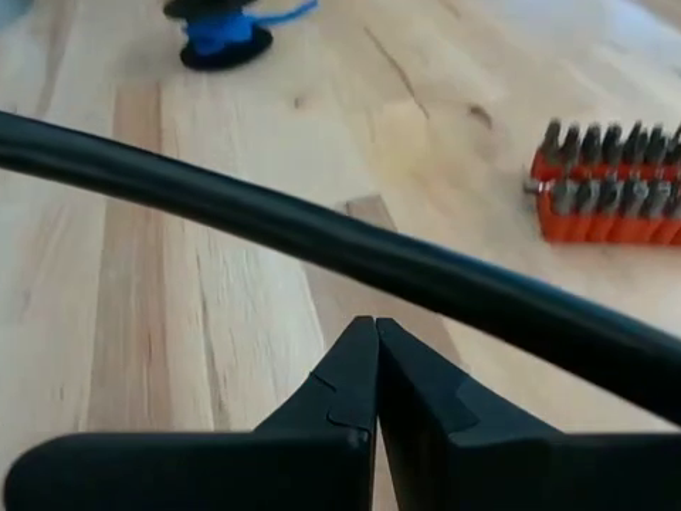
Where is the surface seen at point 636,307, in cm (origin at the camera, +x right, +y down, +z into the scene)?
(10.8, 1.9, 16.7)

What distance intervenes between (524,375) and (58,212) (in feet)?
0.756

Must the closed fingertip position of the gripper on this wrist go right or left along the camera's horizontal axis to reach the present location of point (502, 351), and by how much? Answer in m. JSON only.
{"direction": "right", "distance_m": 0.049}

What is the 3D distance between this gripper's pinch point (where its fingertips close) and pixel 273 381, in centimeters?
6.7

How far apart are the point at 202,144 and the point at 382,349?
0.210m

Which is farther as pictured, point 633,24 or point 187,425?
point 633,24

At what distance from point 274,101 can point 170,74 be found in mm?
92

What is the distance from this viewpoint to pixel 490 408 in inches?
2.51

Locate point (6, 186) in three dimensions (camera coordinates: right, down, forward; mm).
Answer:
(-188, -39, 251)

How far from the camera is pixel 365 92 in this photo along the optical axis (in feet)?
0.910

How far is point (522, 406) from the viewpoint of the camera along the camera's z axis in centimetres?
14.8

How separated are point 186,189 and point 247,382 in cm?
12.7

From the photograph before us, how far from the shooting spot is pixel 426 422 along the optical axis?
0.210ft

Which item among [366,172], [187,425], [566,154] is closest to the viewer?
[187,425]

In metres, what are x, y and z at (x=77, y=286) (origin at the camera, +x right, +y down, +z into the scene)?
(-0.116, 0.013, 0.198)

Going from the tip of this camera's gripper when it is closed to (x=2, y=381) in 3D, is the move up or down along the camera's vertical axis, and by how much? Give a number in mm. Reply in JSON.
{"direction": "down", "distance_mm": 29}

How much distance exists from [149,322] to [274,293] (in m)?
0.052

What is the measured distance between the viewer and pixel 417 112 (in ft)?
0.850

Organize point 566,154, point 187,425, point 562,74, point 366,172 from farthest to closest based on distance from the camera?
point 562,74, point 366,172, point 566,154, point 187,425

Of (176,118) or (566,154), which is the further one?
(176,118)

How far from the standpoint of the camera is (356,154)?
24.0cm

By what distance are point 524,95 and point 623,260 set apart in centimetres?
12.2

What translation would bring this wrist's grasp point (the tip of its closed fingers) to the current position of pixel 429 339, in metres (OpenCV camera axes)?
(0.024, 0.012, 0.057)

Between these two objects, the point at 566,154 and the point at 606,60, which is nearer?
the point at 566,154

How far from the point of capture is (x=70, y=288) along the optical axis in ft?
0.648

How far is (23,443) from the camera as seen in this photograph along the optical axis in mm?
154

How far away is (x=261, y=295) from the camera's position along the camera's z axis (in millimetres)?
186
